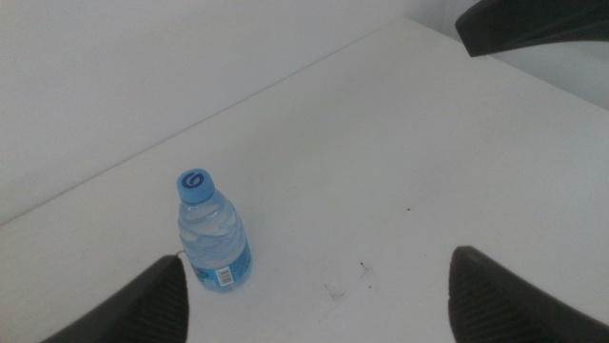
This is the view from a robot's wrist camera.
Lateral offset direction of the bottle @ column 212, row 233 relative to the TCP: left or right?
left
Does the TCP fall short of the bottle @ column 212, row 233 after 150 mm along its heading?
yes
